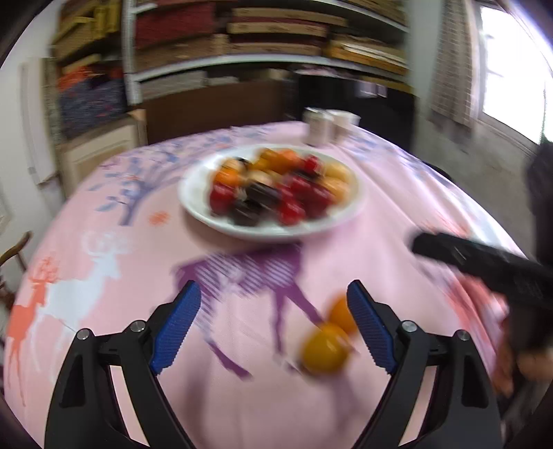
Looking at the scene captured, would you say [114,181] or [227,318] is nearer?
[227,318]

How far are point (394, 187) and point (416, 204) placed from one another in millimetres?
57

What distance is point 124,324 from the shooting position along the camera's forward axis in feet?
0.49

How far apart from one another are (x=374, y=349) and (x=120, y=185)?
0.49 metres

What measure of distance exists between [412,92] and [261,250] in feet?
5.68

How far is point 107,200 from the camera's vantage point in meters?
0.32

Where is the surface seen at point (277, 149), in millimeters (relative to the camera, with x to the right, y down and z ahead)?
(8, -149, 387)

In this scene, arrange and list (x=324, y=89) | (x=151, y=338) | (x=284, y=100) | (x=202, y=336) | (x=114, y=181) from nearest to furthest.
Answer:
(x=151, y=338)
(x=202, y=336)
(x=114, y=181)
(x=324, y=89)
(x=284, y=100)

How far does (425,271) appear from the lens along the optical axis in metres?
0.19

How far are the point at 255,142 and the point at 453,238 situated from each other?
49.0 cm

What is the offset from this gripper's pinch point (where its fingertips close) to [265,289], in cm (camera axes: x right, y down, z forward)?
(-0.6, 2.3, 6.2)

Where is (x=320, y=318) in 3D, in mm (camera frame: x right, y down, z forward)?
(40, 78, 168)

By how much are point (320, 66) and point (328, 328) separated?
146.0 cm

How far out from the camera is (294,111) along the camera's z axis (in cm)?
105.8

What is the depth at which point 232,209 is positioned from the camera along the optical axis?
23.6 centimetres

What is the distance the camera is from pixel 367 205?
295 millimetres

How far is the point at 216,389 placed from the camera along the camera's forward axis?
0.12 metres

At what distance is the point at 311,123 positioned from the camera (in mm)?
460

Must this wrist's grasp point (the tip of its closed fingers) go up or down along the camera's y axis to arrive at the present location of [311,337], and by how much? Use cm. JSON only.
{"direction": "down", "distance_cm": 4.1}

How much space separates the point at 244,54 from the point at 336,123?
87.2 centimetres

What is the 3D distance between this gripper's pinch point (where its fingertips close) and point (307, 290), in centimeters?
7.3

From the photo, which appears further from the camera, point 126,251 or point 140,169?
point 140,169

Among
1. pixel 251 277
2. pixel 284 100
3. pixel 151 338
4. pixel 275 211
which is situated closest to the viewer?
pixel 151 338

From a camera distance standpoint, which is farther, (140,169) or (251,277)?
(140,169)

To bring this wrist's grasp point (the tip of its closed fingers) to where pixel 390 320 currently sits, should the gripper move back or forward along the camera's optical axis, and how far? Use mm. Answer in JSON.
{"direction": "back", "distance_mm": 57}

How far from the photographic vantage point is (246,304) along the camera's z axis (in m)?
0.18

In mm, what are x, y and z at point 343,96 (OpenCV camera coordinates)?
(412, -775, 1033)
